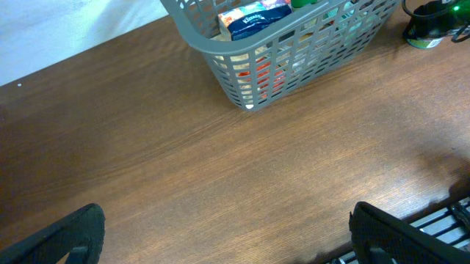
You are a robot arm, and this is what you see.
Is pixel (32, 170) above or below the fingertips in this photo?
Above
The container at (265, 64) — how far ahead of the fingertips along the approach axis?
Approx. 323 mm
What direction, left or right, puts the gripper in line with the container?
Right
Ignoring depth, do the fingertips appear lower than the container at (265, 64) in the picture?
Yes
